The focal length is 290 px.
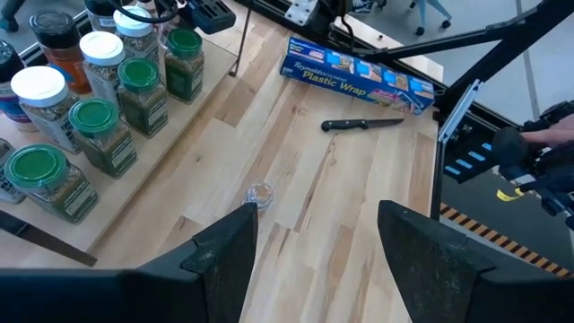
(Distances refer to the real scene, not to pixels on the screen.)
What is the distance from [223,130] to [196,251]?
461mm

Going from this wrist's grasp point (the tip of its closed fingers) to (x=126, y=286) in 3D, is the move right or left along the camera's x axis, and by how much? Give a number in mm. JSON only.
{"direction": "left", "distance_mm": 30}

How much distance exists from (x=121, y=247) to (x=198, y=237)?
376 millimetres

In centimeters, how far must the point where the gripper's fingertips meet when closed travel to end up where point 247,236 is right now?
3.1

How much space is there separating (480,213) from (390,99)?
4.497 feet

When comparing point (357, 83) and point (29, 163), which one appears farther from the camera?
point (357, 83)

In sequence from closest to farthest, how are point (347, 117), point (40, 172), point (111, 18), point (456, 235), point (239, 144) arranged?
point (456, 235) < point (40, 172) < point (111, 18) < point (239, 144) < point (347, 117)

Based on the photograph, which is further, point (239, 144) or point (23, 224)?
point (239, 144)

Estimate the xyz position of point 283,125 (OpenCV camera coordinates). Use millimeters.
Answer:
(-10, -74, 559)

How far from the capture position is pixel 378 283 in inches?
18.37

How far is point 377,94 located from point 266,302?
47.8 centimetres

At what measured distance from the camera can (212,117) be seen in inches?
20.40

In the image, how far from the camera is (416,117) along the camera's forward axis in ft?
2.25

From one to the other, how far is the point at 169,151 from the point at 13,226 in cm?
26.5

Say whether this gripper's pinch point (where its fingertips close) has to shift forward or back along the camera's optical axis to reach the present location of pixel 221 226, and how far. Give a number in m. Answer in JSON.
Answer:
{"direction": "back", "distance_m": 0.027}

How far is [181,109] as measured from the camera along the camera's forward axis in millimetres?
456

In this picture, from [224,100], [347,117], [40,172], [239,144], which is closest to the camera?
[40,172]

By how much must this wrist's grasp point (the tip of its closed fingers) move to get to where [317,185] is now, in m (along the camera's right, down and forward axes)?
(0.042, 0.019, 0.409)

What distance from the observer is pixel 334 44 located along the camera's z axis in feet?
2.28

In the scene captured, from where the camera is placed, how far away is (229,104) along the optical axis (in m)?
0.54

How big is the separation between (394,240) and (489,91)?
289.8cm

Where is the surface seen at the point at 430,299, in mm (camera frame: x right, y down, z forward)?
(36, 35, 73)

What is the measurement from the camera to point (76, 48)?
0.36 meters

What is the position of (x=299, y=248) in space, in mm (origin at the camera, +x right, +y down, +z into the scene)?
(16, 133, 454)

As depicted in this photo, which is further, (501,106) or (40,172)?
(501,106)

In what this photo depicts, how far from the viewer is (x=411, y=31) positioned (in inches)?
98.74

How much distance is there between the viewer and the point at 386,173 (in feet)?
1.90
